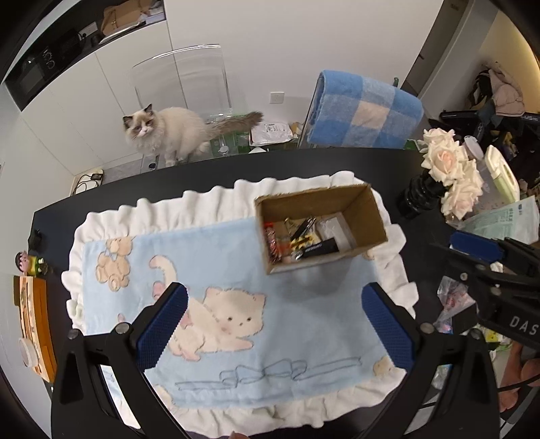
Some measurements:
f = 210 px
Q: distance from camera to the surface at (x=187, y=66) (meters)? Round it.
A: around 0.71 meters
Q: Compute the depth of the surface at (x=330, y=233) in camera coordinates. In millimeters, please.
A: around 376 millimeters
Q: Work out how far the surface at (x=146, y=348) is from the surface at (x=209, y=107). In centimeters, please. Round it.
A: around 122 centimeters
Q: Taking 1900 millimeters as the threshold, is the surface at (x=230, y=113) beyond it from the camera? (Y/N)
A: N
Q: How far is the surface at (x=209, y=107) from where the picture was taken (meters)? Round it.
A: around 1.00 meters
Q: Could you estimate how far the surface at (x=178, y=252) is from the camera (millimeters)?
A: around 360 millimeters
